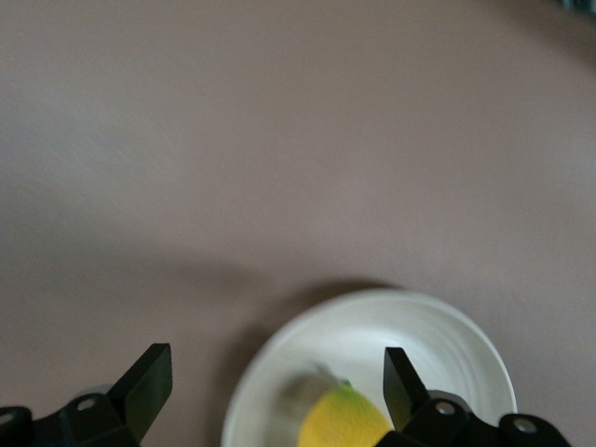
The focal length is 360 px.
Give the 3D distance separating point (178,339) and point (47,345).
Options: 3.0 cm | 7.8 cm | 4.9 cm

7.8 cm

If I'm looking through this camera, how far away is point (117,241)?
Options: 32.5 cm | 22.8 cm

22.8 cm

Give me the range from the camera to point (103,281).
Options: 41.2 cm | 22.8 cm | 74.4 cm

22.8 cm

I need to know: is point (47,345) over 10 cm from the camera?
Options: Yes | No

Yes

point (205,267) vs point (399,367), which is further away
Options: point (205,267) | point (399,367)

point (205,267)

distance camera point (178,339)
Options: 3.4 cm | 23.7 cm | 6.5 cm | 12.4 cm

23.7 cm

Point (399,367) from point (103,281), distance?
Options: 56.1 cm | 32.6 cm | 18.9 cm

18.9 cm

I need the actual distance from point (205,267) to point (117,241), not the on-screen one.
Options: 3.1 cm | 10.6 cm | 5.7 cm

5.7 cm

